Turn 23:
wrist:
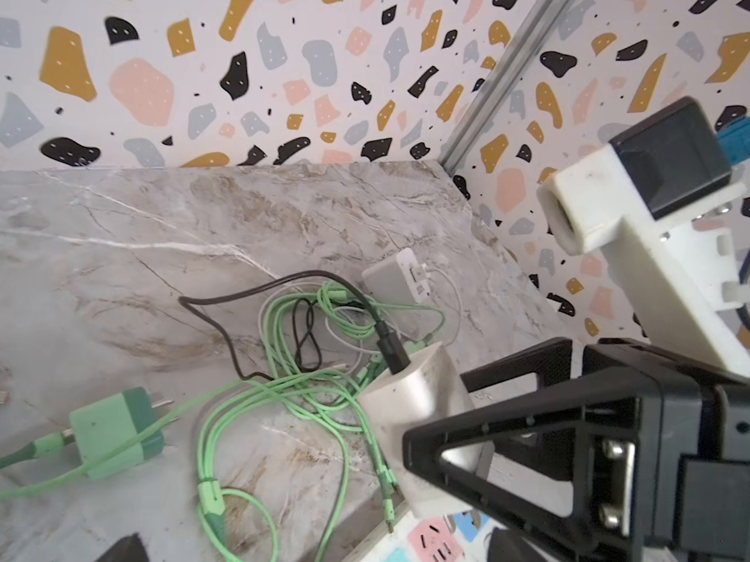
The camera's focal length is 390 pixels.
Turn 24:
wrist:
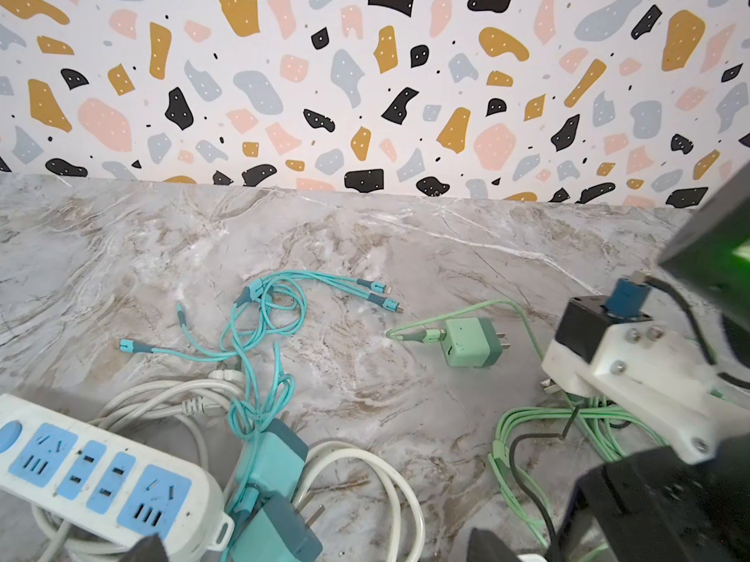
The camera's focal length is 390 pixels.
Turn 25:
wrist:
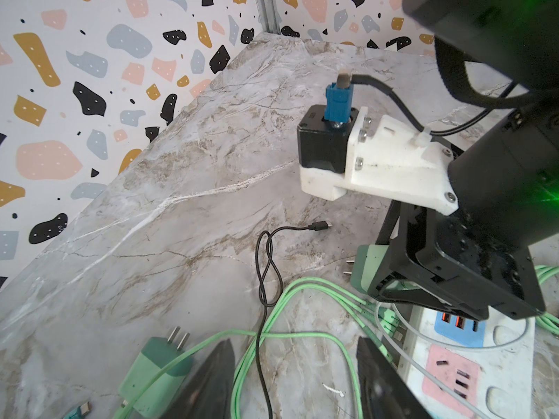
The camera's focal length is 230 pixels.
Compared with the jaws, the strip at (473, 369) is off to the right.
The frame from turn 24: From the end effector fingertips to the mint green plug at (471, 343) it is 30.1 centimetres.
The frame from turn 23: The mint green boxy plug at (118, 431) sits 19.0 centimetres from the gripper's fingertips.
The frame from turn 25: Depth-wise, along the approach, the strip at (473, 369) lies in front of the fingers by 4.2 centimetres.
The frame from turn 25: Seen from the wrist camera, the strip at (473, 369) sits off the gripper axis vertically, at 8.1 centimetres down.
